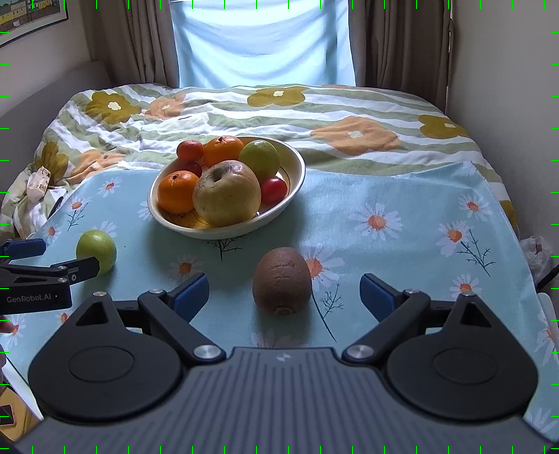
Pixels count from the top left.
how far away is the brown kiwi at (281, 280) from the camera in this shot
200 millimetres

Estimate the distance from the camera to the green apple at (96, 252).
230 millimetres

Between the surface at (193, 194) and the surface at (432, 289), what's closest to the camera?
the surface at (432, 289)

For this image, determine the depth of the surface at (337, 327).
200 millimetres

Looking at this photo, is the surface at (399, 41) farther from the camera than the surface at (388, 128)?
yep

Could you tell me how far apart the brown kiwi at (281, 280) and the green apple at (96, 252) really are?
205 millimetres

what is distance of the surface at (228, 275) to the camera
247 millimetres

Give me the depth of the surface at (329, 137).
788 millimetres

